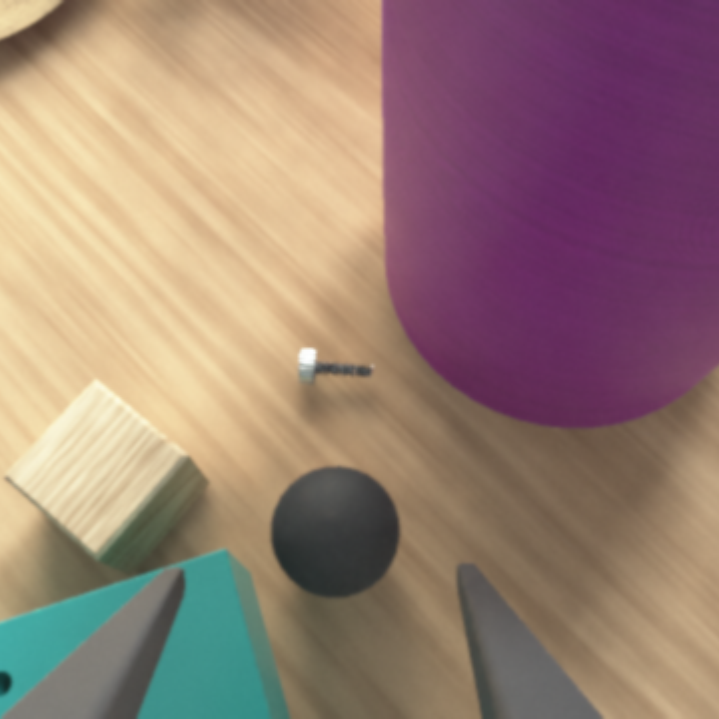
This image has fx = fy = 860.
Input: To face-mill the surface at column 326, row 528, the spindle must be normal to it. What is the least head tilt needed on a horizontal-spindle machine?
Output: Around 81 deg
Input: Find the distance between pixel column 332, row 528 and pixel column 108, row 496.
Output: Around 7 centimeters
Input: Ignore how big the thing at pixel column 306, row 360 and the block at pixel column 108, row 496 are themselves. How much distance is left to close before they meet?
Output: Around 4 centimeters
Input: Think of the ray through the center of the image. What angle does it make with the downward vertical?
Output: Around 21 deg
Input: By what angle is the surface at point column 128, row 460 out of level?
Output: Around 0 deg
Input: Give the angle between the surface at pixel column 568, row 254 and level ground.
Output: Around 89 deg
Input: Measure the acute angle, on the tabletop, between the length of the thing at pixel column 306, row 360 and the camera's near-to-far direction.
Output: Around 83 deg
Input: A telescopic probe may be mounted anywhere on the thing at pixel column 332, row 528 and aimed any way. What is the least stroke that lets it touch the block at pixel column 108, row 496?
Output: Around 3 centimeters
